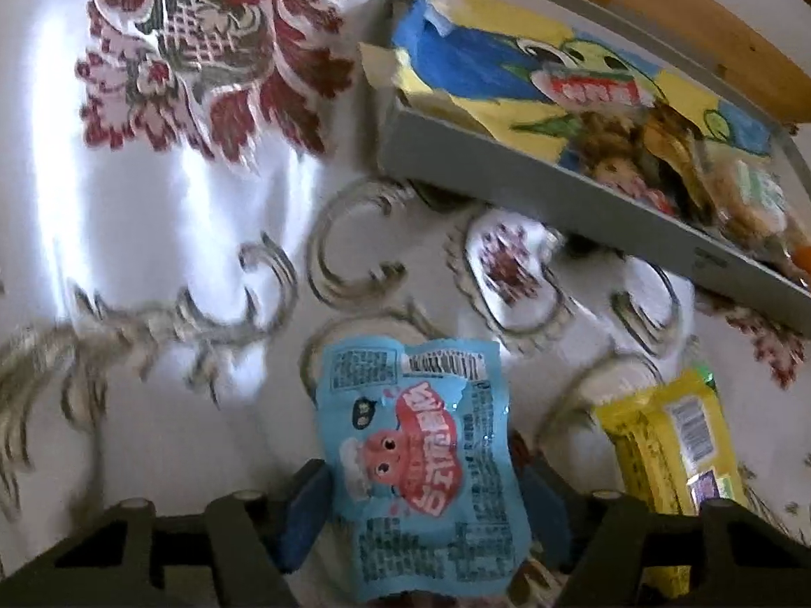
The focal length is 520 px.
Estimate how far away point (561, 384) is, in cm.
19.3
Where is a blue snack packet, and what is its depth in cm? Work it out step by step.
Position in the image: (413, 423)
Edge pixels: (403, 344), (442, 594)
Size in the image = √((442 - 403)² + (594 - 344)²) = 253 px
Actual size ≈ 7.2 cm
Distance from the camera = focal length · actual size / size in the image = 520 · 7.2 / 253 = 14.8 cm
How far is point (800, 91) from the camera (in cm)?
40.3
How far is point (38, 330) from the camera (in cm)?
9.7
